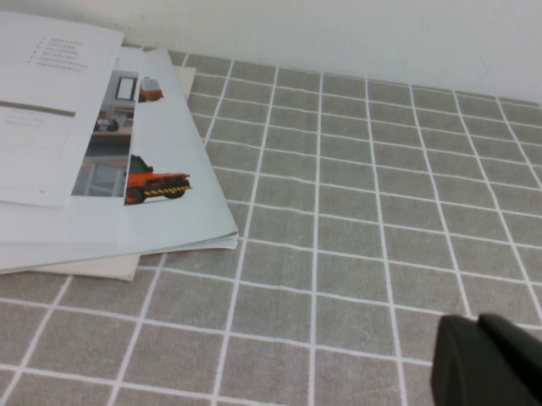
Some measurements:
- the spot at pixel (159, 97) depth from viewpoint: 469 millimeters
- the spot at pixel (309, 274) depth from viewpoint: 341 millimeters
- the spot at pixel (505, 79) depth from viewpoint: 579 millimeters
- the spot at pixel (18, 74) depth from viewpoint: 442 millimeters
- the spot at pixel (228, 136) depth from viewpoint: 450 millimeters
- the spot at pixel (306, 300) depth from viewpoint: 324 millimeters
